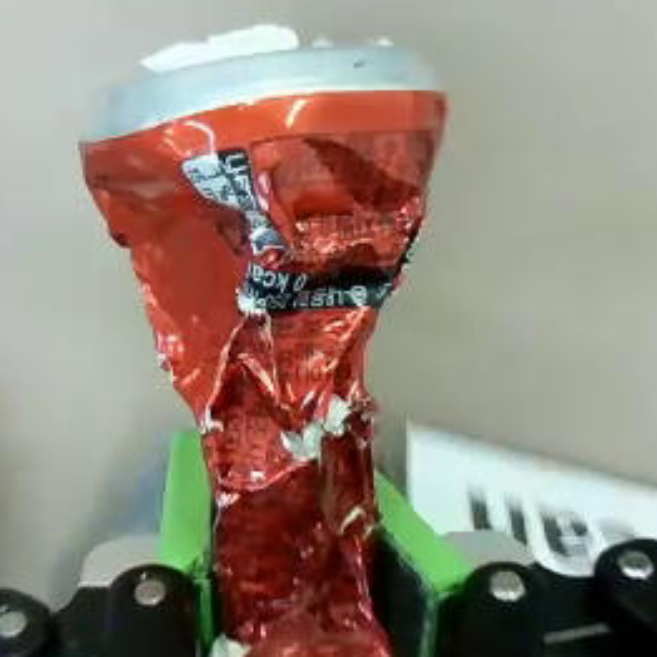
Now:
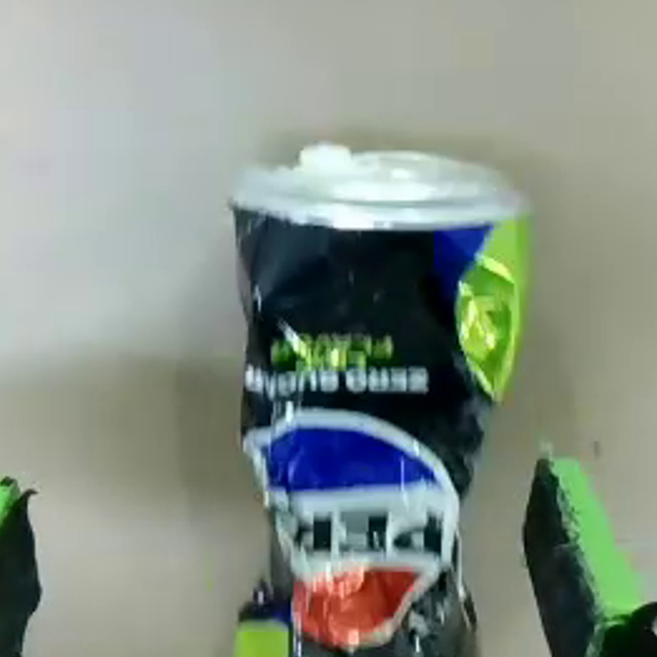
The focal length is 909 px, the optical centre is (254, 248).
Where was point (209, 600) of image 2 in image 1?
out of view
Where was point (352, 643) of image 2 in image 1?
out of view
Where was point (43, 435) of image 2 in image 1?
out of view
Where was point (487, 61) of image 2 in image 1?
out of view
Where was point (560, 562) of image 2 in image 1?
on the gripper
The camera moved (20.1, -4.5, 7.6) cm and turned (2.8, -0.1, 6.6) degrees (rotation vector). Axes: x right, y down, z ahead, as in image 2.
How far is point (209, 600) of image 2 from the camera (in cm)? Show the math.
Same point in image 1: out of view, so can't triangulate
Estimated depth ≈ 21.6 cm
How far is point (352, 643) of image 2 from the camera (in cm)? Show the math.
Same point in image 1: out of view, so can't triangulate
Estimated depth ≈ 16.3 cm
